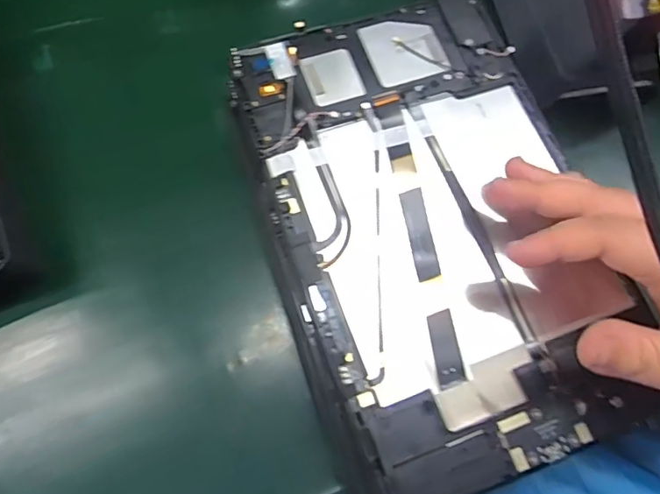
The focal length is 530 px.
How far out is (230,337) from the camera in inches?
15.06

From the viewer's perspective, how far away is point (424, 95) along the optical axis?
279 millimetres

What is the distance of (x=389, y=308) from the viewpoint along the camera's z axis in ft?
0.810

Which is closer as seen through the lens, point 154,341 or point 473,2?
point 473,2

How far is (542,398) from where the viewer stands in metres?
0.235

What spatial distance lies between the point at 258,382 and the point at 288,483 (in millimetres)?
66

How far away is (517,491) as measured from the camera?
267 mm

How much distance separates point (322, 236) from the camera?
0.254 m

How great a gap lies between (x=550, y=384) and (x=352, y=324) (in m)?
0.090

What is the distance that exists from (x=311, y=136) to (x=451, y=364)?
128 mm

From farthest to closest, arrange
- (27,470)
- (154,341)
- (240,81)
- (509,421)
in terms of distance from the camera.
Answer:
(154,341), (27,470), (240,81), (509,421)

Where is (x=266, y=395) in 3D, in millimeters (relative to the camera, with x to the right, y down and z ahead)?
(-43, 99, 370)

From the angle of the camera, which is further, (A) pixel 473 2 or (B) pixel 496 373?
(A) pixel 473 2

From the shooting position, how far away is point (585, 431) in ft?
0.756

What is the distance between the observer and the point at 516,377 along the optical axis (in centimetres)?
24.0

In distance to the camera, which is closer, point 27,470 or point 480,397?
point 480,397

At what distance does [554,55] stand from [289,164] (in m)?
0.216

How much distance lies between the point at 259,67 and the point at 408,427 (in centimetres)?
19.0

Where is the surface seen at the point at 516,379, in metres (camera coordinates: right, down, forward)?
(0.082, 0.057, 0.239)

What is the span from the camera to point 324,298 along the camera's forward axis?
245 millimetres

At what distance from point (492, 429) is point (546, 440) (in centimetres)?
2.3

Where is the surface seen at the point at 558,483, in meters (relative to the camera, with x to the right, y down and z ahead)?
(0.109, 0.112, 0.263)

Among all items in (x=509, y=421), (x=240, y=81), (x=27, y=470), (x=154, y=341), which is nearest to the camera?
(x=509, y=421)
